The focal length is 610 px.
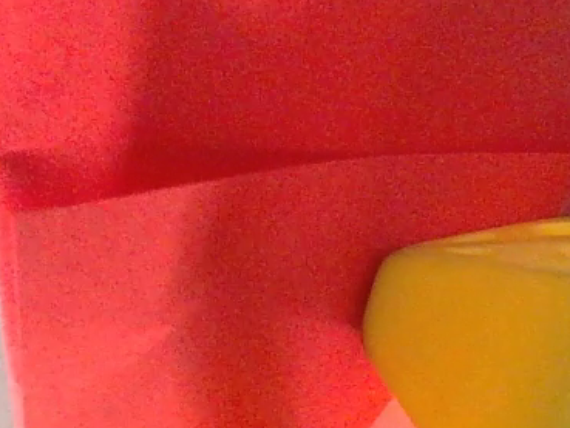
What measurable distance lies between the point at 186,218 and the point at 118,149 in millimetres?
11

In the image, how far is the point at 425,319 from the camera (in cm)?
7.5

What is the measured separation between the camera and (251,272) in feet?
0.249

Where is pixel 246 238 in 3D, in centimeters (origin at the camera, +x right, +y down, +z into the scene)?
(-0.5, 0.3, 7.4)

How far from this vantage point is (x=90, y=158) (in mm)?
63

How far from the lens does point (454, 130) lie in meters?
0.086

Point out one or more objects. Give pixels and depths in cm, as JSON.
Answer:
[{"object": "paper", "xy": [272, 56], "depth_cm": 7.1}]

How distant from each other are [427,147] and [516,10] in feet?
0.073

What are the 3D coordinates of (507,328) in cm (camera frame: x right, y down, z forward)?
(2.4, 1.2, 6.4)

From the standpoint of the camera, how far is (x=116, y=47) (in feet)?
0.204

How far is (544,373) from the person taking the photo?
5.9 centimetres

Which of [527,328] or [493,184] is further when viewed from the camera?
[493,184]

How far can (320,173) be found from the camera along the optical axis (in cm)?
7.7

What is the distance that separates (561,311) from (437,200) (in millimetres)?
31

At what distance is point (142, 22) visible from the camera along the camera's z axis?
0.206ft

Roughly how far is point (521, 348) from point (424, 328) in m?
0.015

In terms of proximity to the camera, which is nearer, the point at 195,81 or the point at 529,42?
the point at 195,81
